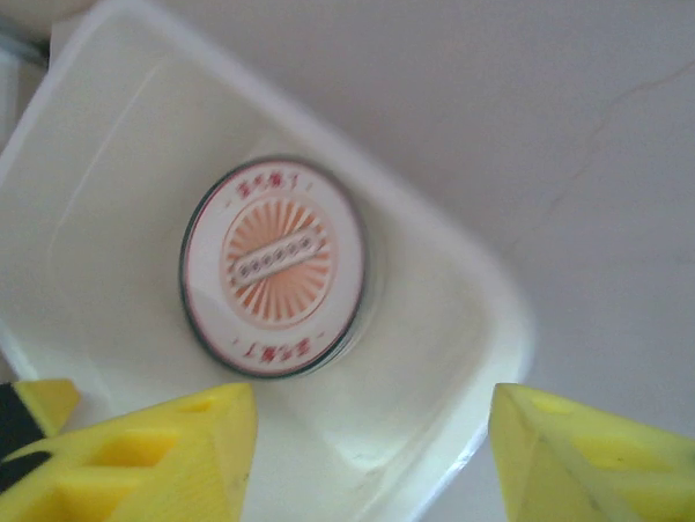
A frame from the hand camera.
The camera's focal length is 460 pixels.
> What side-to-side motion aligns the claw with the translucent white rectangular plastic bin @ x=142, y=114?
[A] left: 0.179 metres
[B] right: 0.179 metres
[A]
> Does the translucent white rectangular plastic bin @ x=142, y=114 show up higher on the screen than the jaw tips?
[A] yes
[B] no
[A]
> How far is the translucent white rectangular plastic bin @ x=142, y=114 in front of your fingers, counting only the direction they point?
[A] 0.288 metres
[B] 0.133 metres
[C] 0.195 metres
[A]
